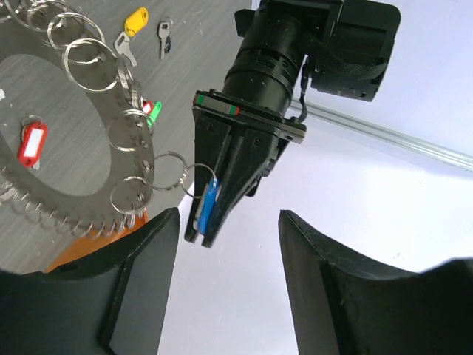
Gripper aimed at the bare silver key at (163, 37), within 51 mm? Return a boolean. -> false
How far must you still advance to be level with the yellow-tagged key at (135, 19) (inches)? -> That'd be 11.9 in.
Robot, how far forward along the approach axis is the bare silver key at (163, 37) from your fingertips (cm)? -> Estimated 35.3 cm.
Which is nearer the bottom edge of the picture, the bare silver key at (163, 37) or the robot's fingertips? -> The robot's fingertips are closer to the bottom edge than the bare silver key at (163, 37).
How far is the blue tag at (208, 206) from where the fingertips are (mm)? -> 27 mm in a straight line.
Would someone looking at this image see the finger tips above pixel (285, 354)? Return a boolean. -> True.
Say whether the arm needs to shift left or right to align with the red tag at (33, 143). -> Left.
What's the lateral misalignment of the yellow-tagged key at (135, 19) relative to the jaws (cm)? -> About 11.9 cm to the left.
